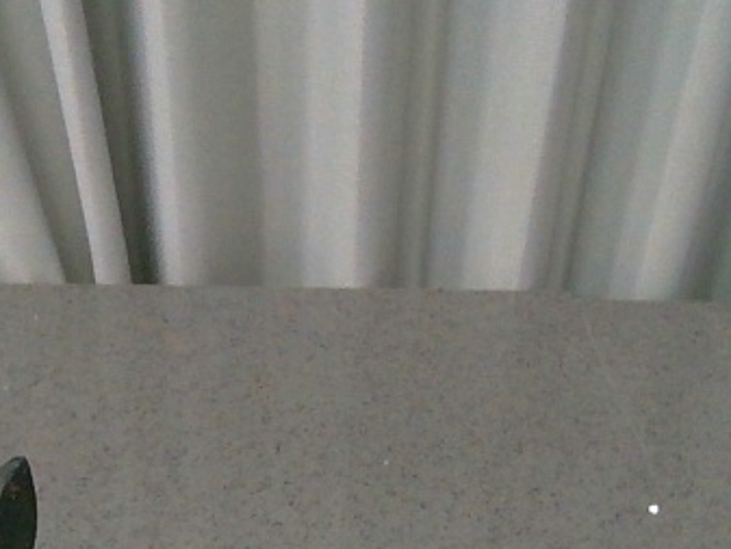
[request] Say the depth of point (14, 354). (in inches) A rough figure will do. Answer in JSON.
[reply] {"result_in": 24}
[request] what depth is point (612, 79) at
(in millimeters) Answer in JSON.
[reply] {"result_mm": 672}
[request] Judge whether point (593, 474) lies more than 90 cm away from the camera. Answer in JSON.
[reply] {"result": false}
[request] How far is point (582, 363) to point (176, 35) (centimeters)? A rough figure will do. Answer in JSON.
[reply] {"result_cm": 37}
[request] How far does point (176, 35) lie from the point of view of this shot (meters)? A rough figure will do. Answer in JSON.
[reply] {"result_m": 0.61}
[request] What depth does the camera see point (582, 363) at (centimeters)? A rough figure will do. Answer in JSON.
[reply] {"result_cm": 62}
